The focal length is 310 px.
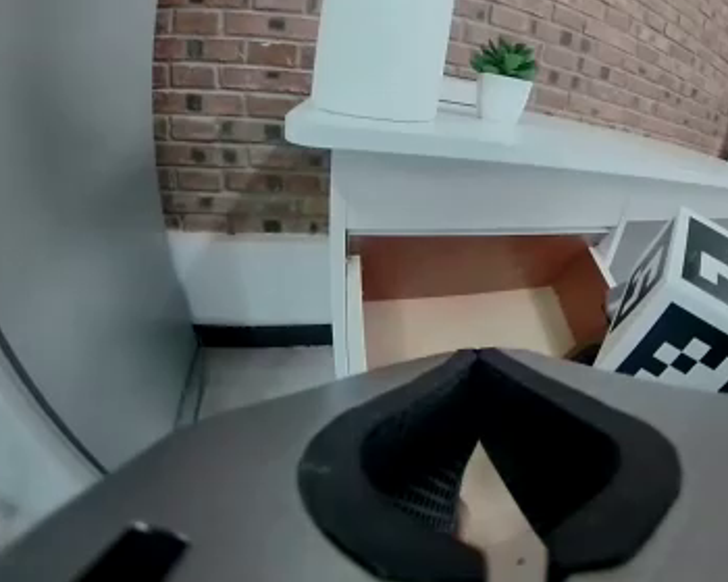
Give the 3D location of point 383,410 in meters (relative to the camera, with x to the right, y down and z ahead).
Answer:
(0.004, 0.029, 0.079)

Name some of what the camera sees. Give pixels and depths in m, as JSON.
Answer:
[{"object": "drawer", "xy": [471, 294], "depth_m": 0.396}]

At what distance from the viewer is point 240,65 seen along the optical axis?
0.599 m

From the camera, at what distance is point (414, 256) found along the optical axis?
30.3 cm

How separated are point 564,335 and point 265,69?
2.551 ft

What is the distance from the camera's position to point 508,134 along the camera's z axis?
0.201m

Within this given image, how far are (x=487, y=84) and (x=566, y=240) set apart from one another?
0.637 feet

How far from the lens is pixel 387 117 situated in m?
0.176

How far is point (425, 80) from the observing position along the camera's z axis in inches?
6.63

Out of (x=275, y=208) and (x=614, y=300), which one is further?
(x=275, y=208)

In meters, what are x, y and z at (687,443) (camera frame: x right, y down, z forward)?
(0.058, 0.036, 0.041)

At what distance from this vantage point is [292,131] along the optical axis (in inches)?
6.20

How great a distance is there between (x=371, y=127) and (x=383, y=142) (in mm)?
11

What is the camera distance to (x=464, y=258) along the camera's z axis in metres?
0.315

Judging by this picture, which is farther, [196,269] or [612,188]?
[196,269]

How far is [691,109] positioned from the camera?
640 millimetres

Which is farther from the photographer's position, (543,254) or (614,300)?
(543,254)

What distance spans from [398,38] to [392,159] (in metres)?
0.084
